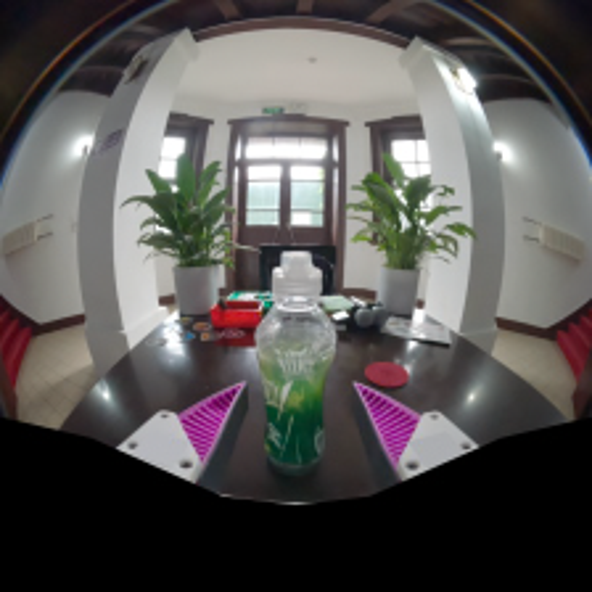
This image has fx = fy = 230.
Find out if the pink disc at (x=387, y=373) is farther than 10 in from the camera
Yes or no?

Yes

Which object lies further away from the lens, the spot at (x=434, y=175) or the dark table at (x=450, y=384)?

The spot at (x=434, y=175) sits farther back.

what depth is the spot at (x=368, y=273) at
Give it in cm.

363.3 cm, roughly.

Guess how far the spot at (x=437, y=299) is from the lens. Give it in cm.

It's about 136.9 cm away.

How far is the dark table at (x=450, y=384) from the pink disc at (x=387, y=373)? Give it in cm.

About 13.3 cm, straight-line.

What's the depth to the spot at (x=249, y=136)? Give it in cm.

Approximately 319.1 cm.

